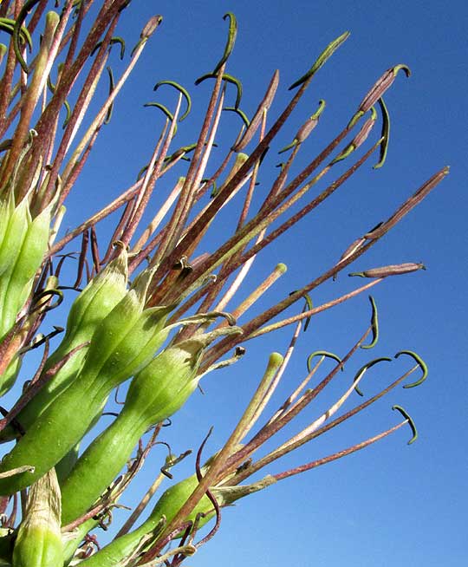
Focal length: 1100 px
Of the two objects, the swollen green ovary at x=100, y=465 and the reddish brown stalk at x=332, y=270, the larger is the reddish brown stalk.
Physically, the dried flower part at x=390, y=270 is about 2.2 centimetres in length.
The real width of the dried flower part at x=390, y=270 is roughly 0.3 centimetres.
In this image, the depth of the green tubular flower at x=136, y=420 is roughly 29.2 centimetres.
Judging from the image, the green tubular flower at x=136, y=420 is about 6.8 centimetres long.
The physical width of the swollen green ovary at x=100, y=465 comes out to 1.0 centimetres.
Seen from the camera, the green anther at x=384, y=133 lies at a depth of 31.3 centimetres.
